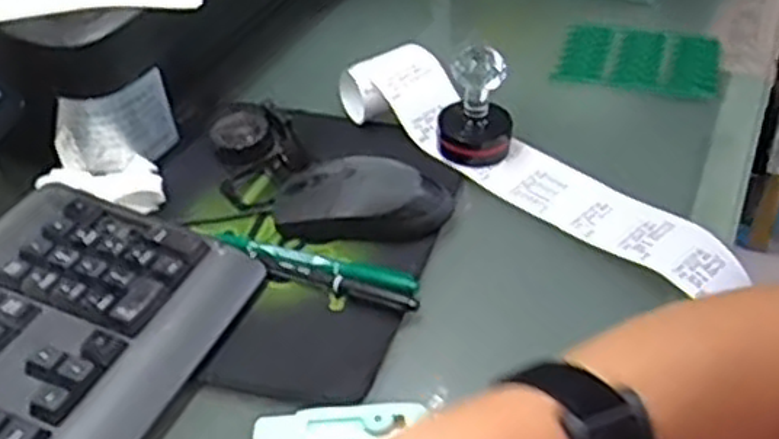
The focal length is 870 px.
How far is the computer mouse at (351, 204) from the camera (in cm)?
55.4
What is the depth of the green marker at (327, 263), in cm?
53.0
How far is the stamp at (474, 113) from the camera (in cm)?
59.3
